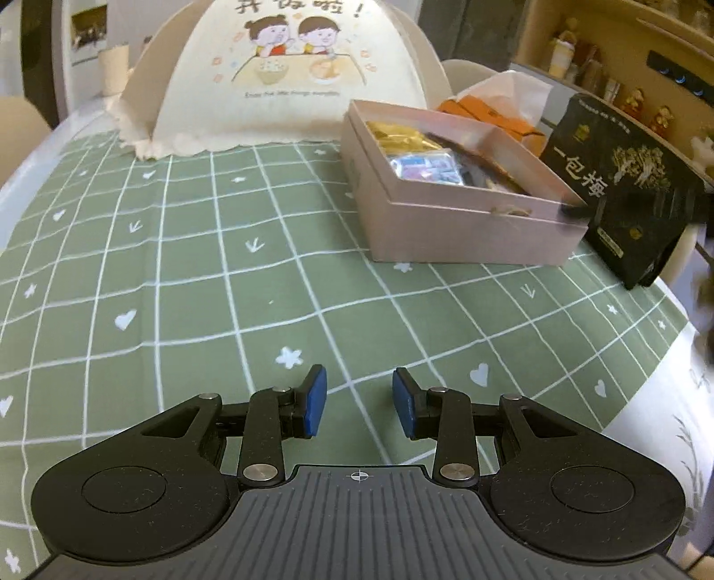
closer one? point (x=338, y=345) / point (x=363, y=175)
Point (x=338, y=345).
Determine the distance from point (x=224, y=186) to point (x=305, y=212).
8.7 cm.
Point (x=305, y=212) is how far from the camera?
26.4 cm.
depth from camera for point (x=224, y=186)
27.8 cm.
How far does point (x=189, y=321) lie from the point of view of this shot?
17.7 cm.
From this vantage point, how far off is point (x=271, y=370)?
16.6 cm.
